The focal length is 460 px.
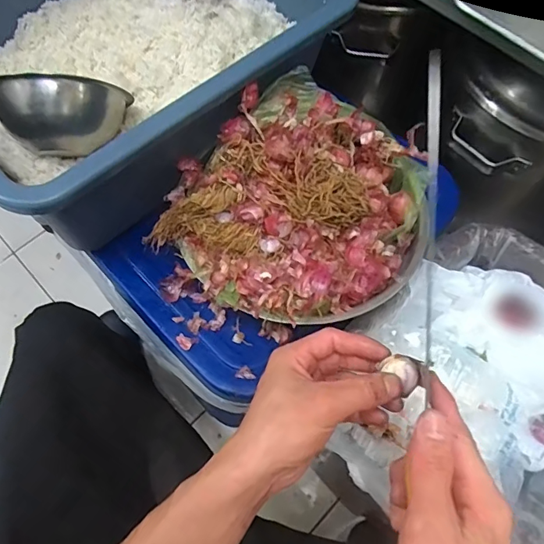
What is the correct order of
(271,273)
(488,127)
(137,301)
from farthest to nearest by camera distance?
1. (488,127)
2. (137,301)
3. (271,273)

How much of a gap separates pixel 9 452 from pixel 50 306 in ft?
0.54

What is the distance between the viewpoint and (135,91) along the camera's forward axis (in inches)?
22.62

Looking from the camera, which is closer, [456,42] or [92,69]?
[92,69]

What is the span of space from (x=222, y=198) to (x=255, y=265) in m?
0.09

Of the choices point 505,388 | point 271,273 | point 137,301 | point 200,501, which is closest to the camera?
point 200,501

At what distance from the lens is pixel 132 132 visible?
44.7cm

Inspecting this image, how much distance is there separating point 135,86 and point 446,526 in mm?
564

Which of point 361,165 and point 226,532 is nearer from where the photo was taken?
point 226,532

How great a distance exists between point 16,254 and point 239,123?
815 mm

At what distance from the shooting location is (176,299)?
0.58 meters

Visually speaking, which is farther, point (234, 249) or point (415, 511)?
point (234, 249)

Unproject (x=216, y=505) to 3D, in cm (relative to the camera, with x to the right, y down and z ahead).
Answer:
(-3.8, 15.3, 29.9)

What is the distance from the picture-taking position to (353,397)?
1.029 feet

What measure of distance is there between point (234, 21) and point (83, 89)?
230 millimetres

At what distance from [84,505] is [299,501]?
58.9cm

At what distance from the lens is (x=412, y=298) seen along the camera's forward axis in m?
0.56

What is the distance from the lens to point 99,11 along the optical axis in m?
0.60

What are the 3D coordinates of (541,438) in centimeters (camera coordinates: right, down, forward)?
(29.1, 18.2, 53.5)

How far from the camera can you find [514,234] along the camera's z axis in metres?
0.60

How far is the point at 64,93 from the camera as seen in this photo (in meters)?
0.49

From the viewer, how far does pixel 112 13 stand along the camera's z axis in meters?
0.60

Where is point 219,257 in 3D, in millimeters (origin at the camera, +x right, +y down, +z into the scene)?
(-57, -16, 472)
